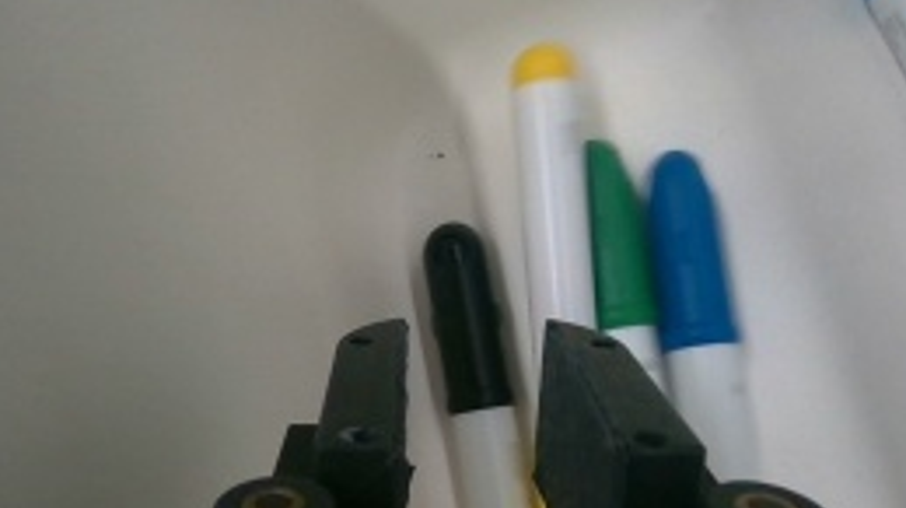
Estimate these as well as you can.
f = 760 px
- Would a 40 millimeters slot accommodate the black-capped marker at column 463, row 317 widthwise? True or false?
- true
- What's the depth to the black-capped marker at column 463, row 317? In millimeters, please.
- approx. 182 millimeters
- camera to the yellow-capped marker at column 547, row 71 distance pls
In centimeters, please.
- approx. 19.1 centimeters
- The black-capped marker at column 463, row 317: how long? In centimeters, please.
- approx. 4.6 centimeters
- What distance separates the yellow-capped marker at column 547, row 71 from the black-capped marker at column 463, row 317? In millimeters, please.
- approx. 66 millimeters
